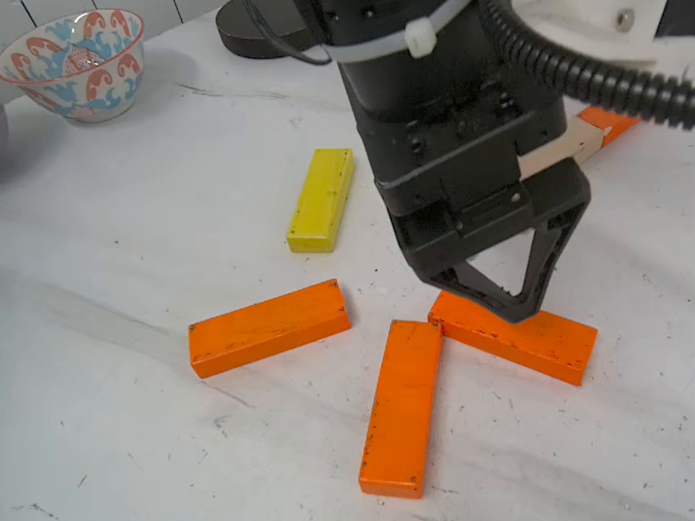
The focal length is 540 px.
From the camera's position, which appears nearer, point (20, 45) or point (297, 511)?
point (297, 511)

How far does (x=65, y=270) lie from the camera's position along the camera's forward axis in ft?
1.319

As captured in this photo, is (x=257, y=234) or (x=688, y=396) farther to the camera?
(x=257, y=234)

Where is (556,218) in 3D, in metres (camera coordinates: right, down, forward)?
(0.081, -0.015, 0.197)

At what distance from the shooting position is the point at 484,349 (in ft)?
0.950

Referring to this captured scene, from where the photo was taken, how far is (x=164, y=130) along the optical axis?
0.504m

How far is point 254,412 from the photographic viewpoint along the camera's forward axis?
29.6 cm

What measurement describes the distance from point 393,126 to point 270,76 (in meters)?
0.371

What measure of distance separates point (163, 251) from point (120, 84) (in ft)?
0.576

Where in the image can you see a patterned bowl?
[73,62]

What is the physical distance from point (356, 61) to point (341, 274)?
17.9 cm

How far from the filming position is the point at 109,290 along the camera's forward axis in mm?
381

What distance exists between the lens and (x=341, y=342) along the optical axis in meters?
0.315

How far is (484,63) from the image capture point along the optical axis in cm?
18.4

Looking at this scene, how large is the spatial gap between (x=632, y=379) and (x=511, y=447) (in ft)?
0.247

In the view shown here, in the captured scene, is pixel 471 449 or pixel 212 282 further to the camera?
pixel 212 282

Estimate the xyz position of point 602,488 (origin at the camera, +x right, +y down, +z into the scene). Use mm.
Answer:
(119, 99, 228)

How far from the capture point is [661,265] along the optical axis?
1.000 feet
